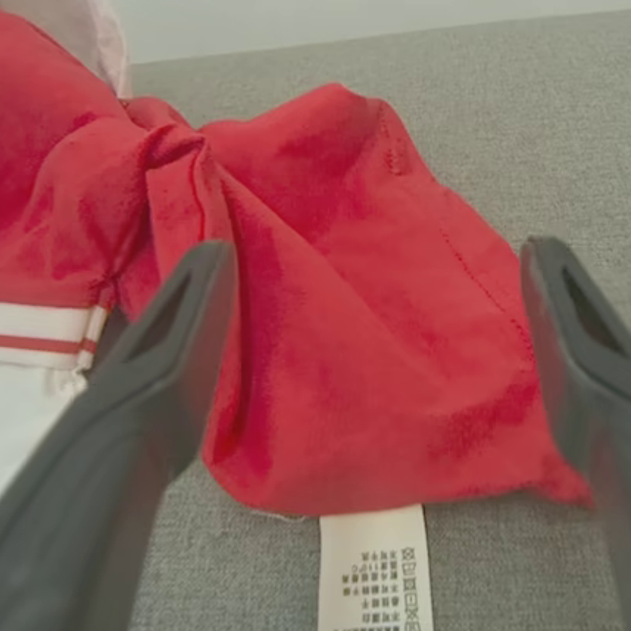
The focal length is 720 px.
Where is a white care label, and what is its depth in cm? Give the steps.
Location: (375, 581)
Edge pixels: (318, 590), (429, 580)
Span in pixels = sqrt((429 - 318)^2 + (590 - 580)^2) = 111 px
True span ≈ 2.6 cm
Distance = focal length * true span / span in pixels = 720 * 2.6 / 111 = 16.9 cm
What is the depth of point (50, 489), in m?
0.067
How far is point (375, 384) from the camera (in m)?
0.186
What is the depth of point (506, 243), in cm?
24.2
